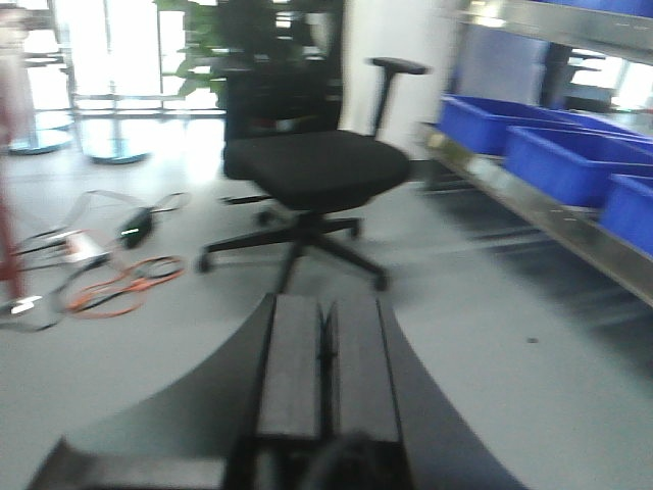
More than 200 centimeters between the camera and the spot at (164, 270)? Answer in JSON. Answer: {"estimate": false}
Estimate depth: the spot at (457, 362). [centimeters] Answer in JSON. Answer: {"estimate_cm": 141.7}
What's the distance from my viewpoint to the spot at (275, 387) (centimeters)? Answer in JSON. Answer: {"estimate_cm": 8.4}
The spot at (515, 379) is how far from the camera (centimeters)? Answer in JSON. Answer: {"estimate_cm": 138.4}
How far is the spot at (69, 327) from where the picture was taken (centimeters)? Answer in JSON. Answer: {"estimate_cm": 138.7}
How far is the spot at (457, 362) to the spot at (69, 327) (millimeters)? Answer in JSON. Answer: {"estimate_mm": 1072}
